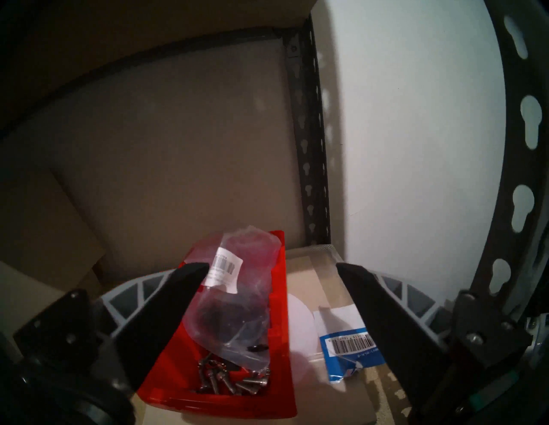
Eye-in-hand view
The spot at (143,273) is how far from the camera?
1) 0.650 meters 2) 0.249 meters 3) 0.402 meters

3

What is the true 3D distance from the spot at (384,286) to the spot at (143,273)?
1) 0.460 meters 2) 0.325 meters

1

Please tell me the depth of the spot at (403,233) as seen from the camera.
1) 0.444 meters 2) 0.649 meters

1

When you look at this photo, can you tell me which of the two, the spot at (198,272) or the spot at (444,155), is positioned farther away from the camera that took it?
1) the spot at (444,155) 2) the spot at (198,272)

1

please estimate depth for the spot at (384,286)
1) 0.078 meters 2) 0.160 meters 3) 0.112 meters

1

